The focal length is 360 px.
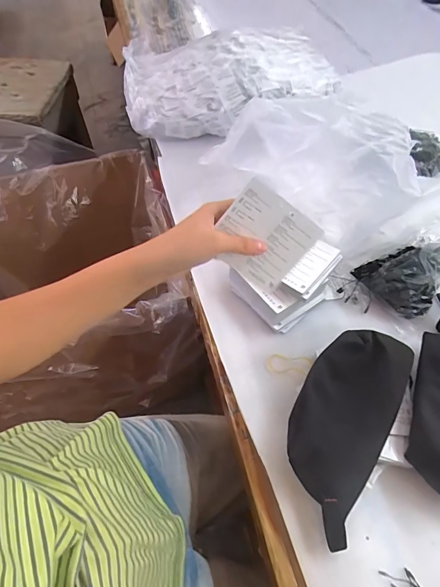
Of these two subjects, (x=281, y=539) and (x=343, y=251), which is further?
(x=343, y=251)

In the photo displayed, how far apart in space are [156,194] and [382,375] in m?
0.691

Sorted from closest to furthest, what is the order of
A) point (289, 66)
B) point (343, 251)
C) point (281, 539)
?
point (281, 539), point (343, 251), point (289, 66)

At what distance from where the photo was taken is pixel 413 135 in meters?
0.631

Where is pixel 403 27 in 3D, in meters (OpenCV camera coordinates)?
(0.586, -0.848, 1.133)

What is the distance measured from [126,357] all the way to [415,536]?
21.71 inches

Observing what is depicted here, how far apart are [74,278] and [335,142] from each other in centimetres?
36.0

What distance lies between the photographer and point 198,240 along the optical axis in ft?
1.127

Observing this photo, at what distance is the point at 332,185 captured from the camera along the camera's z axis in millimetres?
477

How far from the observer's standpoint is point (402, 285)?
0.457 metres

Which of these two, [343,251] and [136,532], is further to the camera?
[343,251]

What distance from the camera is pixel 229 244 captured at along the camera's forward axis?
351 mm

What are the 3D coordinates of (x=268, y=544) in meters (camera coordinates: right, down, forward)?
(0.048, 0.253, 0.358)

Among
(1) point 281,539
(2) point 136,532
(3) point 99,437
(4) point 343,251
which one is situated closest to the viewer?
(2) point 136,532

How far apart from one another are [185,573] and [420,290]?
43.5cm

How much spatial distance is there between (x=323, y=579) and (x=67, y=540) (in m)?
0.236

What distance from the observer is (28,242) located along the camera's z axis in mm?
920

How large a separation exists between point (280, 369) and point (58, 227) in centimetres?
73.7

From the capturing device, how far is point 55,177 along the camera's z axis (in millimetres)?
903

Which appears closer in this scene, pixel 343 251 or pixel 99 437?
pixel 99 437

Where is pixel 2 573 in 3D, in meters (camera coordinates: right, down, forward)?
(-0.135, 0.174, 0.220)

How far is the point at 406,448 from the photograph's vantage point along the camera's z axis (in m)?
0.372

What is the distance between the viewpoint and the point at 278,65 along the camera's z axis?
26.31 inches
